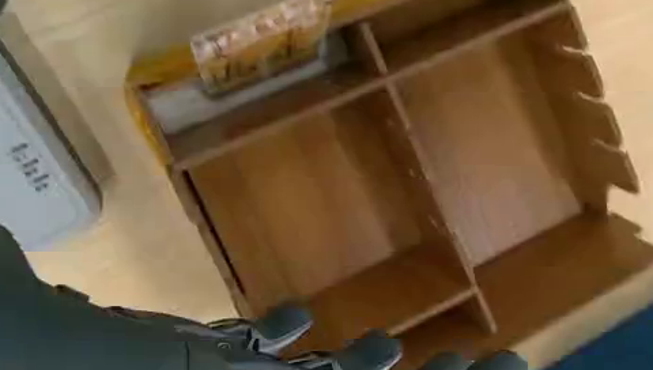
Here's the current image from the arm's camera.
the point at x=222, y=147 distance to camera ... 26.0 cm
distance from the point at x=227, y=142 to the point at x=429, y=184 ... 9.8 cm
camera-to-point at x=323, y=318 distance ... 30.3 cm
